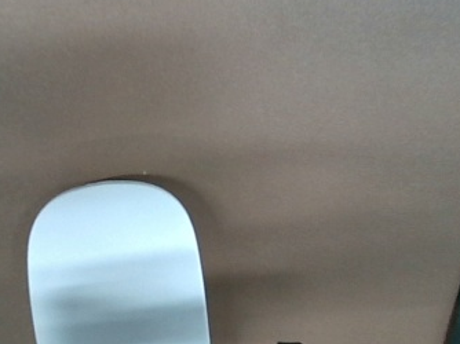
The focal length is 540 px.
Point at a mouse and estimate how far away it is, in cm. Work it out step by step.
Location: (115, 264)
Opposite edges: (35, 330), (206, 312)
Apparent span = sqrt((206 - 35)**2 + (330 - 312)**2) = 172 px
Real span ~ 5.9 cm
Distance from the camera = focal length * real span / apparent span = 540 * 5.9 / 172 = 18.5 cm
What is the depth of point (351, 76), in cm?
17.4
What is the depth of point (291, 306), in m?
0.196
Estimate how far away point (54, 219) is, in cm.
17.9
